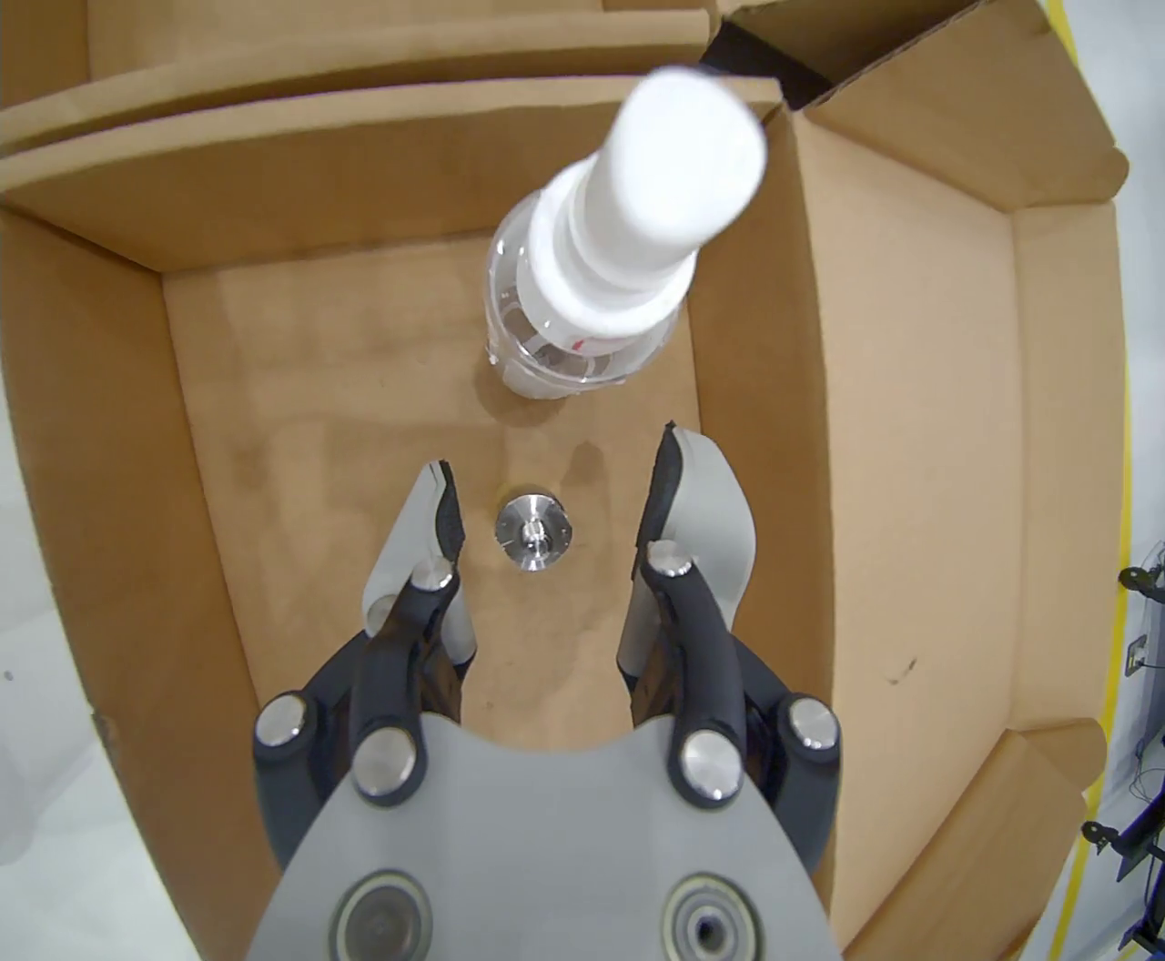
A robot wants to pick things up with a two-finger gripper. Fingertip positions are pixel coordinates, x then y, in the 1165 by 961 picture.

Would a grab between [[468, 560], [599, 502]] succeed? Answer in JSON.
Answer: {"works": true}

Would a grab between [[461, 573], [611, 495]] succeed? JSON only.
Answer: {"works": true}

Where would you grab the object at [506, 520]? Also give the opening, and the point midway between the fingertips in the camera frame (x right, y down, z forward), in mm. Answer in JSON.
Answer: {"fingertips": [[472, 540], [590, 506]], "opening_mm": 50, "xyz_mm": [-15, 24, 180]}

